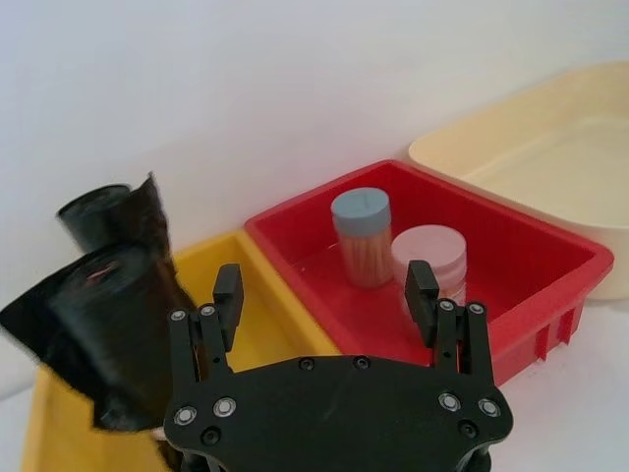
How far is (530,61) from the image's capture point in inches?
18.85

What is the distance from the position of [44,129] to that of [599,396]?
0.424 meters

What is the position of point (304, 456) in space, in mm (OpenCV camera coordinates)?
(-2, 49, 88)

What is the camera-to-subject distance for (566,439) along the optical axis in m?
0.226

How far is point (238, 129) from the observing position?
1.154 ft

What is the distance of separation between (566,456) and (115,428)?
24.4cm

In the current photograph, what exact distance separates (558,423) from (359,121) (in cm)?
30.9

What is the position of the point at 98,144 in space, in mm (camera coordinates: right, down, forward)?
(-172, -77, 306)

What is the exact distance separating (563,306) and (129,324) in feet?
0.753

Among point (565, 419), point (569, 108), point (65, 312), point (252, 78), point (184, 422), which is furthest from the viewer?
point (569, 108)

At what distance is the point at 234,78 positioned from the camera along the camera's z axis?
1.092ft

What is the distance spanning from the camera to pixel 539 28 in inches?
18.35

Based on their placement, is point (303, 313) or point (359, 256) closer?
point (303, 313)

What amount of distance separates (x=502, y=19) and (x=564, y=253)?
12.45 inches

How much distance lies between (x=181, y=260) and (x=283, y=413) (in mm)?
281

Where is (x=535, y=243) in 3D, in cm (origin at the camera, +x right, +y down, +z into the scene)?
(16.1, 0.2, 28.1)

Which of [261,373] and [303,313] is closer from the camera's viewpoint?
[261,373]

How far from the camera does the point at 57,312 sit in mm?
162

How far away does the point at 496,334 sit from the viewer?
213mm

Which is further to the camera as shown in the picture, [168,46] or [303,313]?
[168,46]

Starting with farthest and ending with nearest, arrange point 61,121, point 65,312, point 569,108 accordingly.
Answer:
point 569,108, point 61,121, point 65,312

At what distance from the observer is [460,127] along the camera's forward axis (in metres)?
0.458

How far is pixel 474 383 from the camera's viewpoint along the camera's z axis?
0.342 feet
